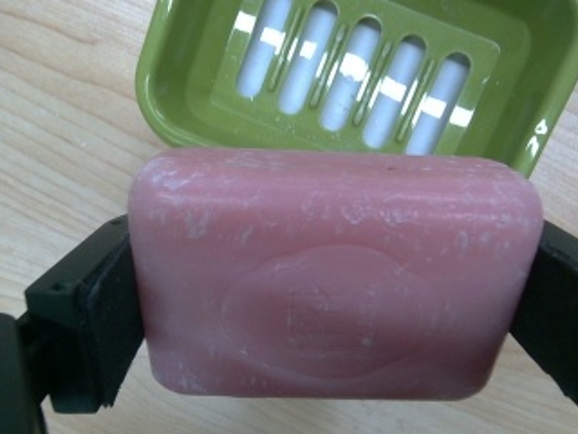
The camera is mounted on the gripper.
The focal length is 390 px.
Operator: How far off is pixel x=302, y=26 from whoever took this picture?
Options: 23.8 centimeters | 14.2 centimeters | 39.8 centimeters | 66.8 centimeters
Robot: 14.2 centimeters
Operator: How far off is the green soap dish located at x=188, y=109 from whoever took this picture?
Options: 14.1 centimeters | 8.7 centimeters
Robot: 14.1 centimeters
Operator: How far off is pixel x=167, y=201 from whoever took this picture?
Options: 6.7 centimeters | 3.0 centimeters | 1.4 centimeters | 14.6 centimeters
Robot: 6.7 centimeters
